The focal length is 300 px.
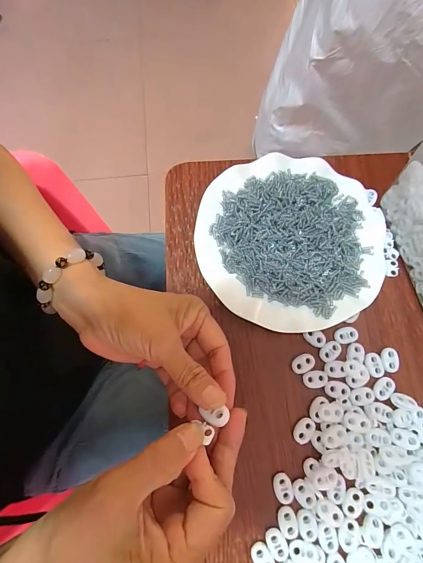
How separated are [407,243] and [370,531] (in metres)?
0.262

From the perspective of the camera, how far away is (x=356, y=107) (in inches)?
20.47

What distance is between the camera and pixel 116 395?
0.373 meters

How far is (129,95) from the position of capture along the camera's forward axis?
166.3 centimetres

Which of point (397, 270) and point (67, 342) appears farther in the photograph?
point (67, 342)

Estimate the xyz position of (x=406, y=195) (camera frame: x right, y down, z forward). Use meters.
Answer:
(0.189, -0.084, 0.287)

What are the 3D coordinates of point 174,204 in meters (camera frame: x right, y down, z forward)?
(-0.042, -0.086, 0.330)

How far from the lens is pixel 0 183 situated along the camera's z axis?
0.246m

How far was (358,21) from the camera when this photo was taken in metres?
0.397

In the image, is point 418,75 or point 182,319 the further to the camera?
point 418,75

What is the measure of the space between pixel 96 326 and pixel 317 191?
25.4 centimetres

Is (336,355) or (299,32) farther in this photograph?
(299,32)

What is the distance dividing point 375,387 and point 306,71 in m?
0.525

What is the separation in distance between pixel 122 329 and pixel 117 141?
6.366ft

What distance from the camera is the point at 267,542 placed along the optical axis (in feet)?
0.794

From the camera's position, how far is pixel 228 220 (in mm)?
304

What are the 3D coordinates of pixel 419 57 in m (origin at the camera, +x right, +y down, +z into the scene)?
(0.275, -0.296, 0.391)

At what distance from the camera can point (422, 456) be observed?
0.821ft

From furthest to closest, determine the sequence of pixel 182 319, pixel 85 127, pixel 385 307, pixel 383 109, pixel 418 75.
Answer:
pixel 85 127, pixel 383 109, pixel 418 75, pixel 385 307, pixel 182 319

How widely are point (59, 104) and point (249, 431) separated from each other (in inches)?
76.28

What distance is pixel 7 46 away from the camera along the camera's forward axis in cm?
135.5

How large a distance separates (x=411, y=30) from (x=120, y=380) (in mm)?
580

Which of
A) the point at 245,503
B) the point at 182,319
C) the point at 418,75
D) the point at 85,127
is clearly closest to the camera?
the point at 182,319
